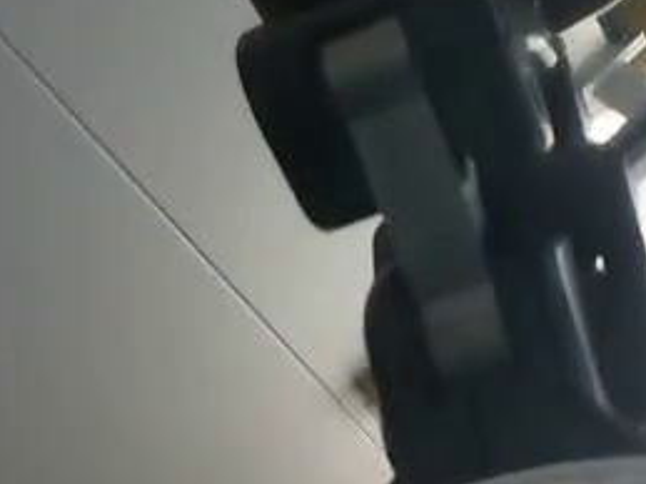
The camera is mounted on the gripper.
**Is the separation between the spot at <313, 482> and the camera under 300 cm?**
yes

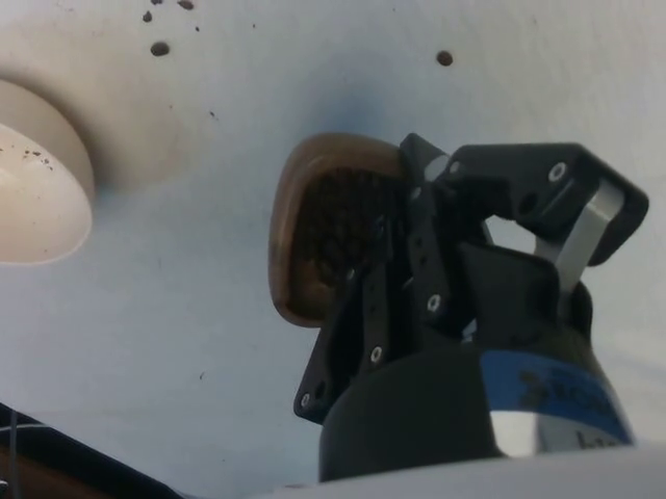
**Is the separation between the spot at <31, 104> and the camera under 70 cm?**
yes

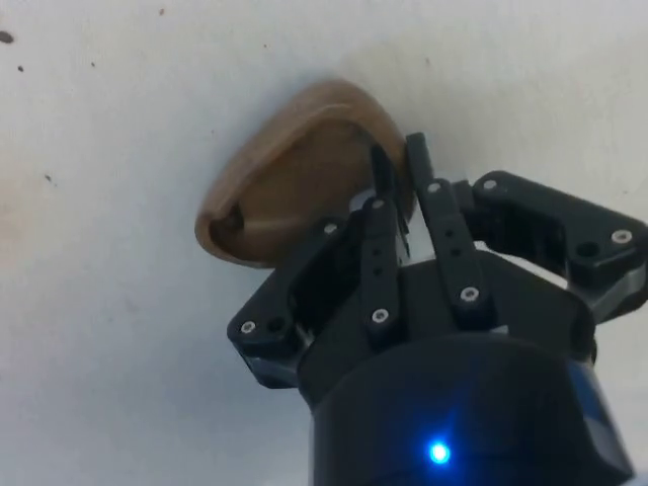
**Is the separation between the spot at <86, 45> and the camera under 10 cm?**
no

